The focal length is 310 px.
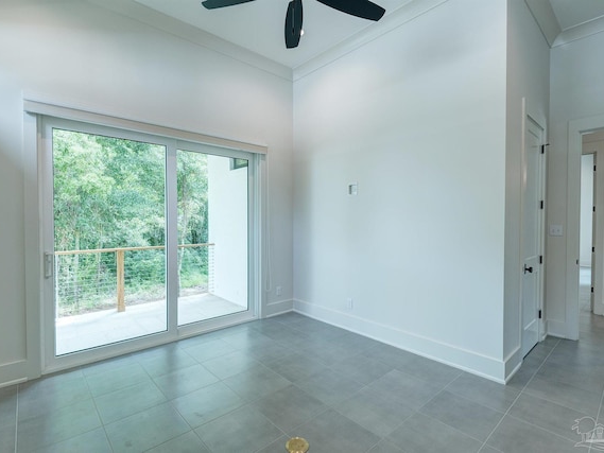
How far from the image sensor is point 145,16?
298cm

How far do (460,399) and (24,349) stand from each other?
348 centimetres

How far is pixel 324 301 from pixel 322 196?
138cm

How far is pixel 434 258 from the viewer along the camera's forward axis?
2.96m

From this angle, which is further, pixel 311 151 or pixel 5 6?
pixel 311 151

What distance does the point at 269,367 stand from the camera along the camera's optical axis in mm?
2760

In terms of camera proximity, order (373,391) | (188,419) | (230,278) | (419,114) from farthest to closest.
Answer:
(230,278), (419,114), (373,391), (188,419)

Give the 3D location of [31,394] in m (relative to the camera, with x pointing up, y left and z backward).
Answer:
(-1.28, 2.07, -2.27)

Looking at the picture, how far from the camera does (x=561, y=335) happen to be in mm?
3570

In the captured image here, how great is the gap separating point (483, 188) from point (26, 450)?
3633 millimetres

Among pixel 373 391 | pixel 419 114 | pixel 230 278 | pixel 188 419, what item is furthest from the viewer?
pixel 230 278

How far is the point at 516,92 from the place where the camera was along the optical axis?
2.70 meters

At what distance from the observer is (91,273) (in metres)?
2.91

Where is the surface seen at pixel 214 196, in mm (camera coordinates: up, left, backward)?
(371, 1097, -3806)

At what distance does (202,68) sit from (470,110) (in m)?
2.83

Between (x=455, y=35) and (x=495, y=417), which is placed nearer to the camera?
(x=495, y=417)

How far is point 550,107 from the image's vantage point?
3585 millimetres

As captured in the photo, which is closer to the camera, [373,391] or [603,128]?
[373,391]

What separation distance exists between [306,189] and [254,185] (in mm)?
721

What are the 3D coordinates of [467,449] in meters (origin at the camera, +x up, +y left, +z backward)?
(-1.29, -0.96, -1.81)

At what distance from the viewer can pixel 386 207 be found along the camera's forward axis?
332cm

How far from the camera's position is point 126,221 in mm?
3084

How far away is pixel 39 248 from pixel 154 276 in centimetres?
103
